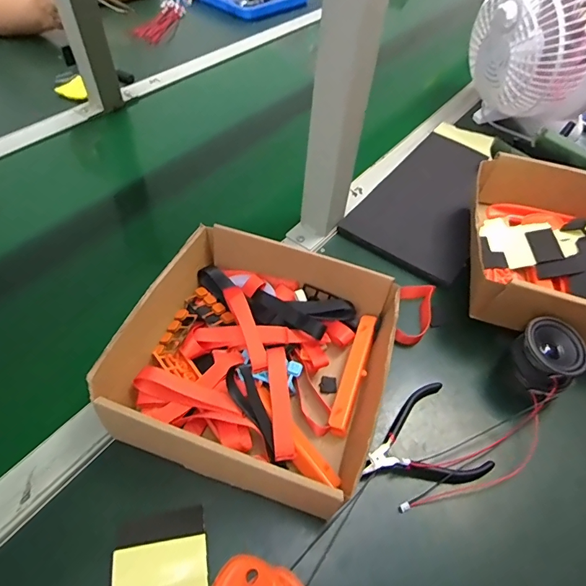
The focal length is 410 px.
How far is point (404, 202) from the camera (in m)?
0.57
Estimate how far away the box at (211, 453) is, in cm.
36.3
